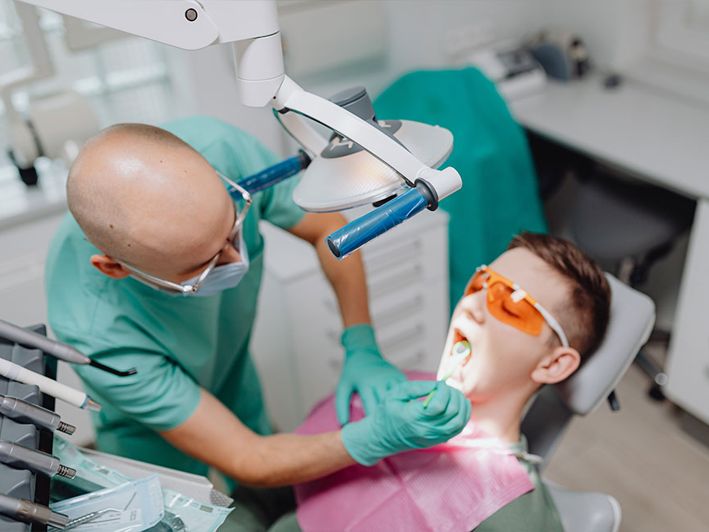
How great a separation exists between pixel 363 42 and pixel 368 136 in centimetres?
190

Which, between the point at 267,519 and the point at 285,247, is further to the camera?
the point at 285,247

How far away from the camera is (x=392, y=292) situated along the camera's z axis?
2.29 metres

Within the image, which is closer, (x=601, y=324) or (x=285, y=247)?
(x=601, y=324)

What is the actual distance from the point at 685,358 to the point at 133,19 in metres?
1.99

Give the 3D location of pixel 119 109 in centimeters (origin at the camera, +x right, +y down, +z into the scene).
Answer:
(-85, -56, 254)

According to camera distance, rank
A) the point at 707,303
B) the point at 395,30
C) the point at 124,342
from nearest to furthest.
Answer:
the point at 124,342
the point at 707,303
the point at 395,30

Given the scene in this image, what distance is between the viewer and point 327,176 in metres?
0.94

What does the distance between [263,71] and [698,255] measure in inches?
64.5

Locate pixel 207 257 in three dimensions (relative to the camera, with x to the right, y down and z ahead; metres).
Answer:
(-0.23, -0.01, 1.12)

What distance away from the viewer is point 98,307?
1.28 metres

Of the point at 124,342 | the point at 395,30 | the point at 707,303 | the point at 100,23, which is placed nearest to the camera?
the point at 100,23

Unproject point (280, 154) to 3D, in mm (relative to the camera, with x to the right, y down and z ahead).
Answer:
(-272, -407, 2567)

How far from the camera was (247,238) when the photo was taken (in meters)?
1.47

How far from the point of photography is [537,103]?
8.68 feet

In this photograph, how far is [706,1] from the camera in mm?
2541

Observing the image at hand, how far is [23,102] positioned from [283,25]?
0.89 m

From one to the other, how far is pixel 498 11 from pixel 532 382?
76.5 inches

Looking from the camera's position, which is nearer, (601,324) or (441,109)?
(601,324)

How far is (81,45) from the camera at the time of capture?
7.00 ft

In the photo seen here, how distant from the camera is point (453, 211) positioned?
2376 millimetres

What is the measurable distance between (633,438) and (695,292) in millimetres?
546

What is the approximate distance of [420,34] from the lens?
105 inches
